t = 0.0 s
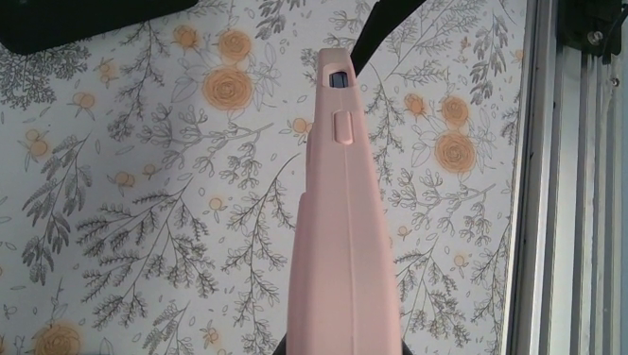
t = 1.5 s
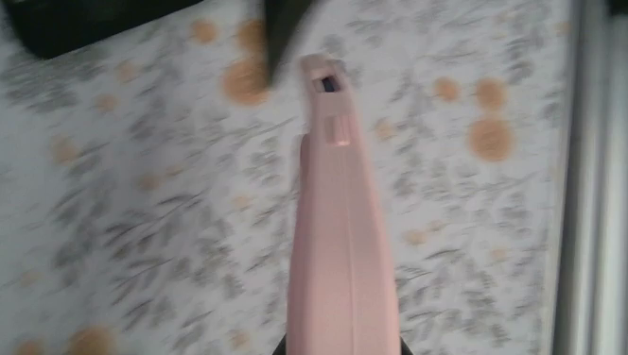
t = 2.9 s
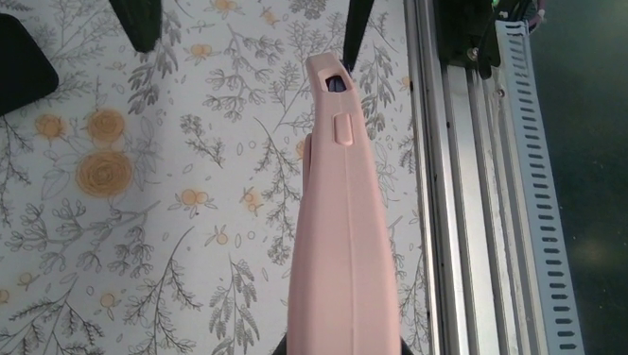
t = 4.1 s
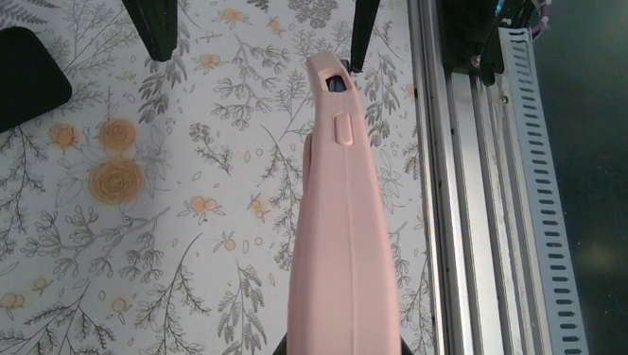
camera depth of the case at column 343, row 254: 6.1 centimeters.
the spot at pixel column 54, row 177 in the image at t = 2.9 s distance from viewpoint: 31.3 centimeters.
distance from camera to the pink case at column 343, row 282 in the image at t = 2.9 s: 6.0 centimeters.
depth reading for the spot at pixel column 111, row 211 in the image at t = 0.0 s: 30.0 centimeters.
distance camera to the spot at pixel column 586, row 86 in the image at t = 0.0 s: 40.6 centimeters.
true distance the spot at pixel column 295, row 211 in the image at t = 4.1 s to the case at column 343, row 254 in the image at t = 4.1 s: 29.2 centimeters.
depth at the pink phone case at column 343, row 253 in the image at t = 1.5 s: 6.5 centimeters.
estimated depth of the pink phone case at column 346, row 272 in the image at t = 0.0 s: 5.8 centimeters.
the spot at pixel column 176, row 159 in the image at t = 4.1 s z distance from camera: 34.6 centimeters.
